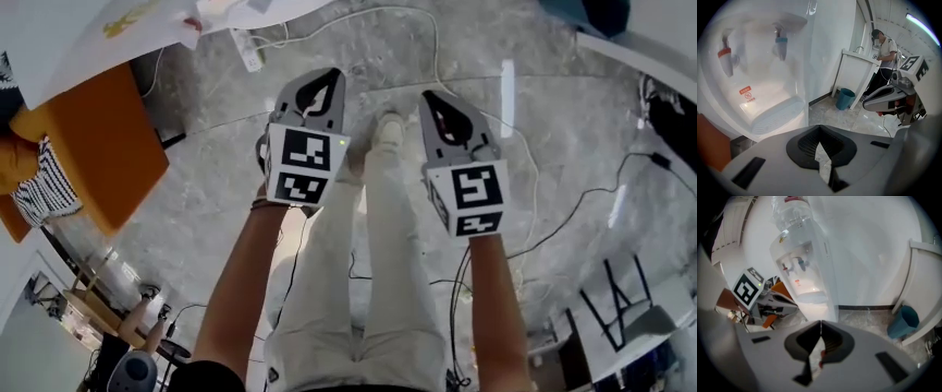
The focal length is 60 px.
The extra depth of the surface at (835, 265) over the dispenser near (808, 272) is 171 millimeters.
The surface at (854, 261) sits 389 millimeters from the camera.
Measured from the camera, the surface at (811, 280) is 311 millimeters away.
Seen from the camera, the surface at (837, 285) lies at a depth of 566 millimeters.
